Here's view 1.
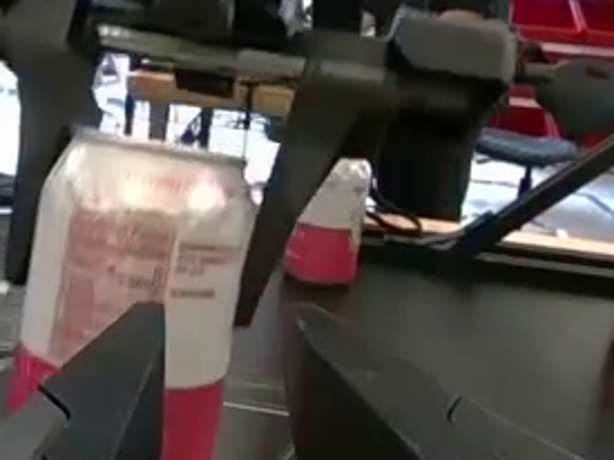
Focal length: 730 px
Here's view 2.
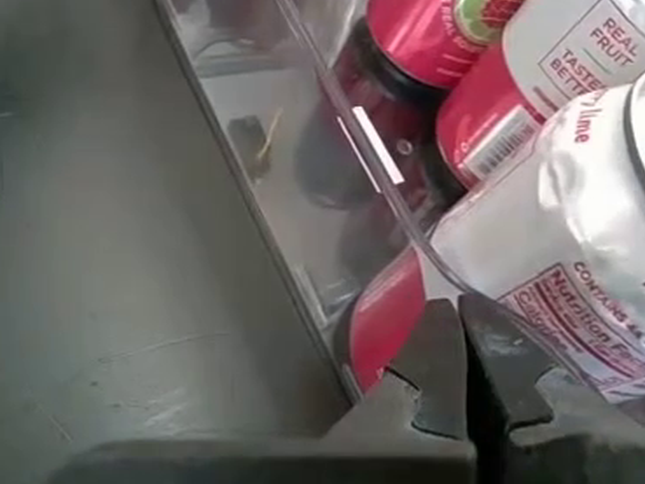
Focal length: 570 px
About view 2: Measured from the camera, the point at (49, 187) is 191 millimetres away.
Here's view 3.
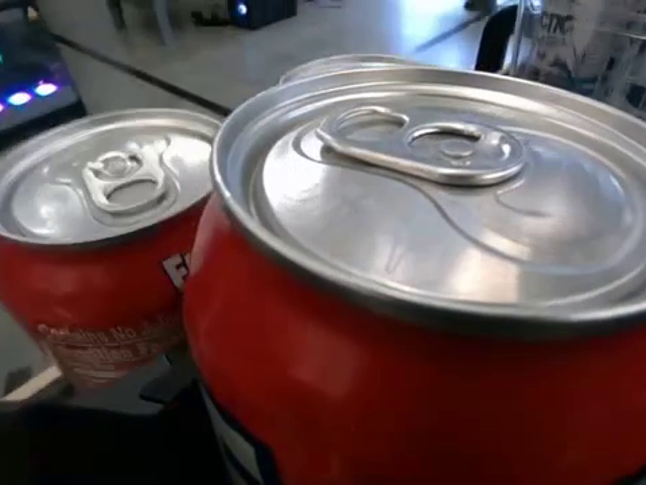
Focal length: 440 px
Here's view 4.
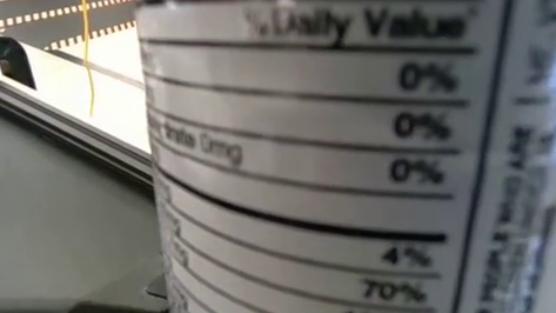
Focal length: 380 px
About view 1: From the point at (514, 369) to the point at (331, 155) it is 432 millimetres.
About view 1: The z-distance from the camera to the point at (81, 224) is 199 millimetres.
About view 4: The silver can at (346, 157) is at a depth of 45 millimetres.
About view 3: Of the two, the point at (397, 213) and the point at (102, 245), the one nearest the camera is the point at (397, 213).
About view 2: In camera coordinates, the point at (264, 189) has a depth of 220 millimetres.
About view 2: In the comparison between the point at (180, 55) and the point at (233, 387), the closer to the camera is the point at (233, 387).
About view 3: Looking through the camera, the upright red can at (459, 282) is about 61 millimetres away.
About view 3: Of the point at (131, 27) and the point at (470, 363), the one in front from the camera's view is the point at (470, 363).
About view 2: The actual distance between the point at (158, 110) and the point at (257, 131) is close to 38 millimetres.
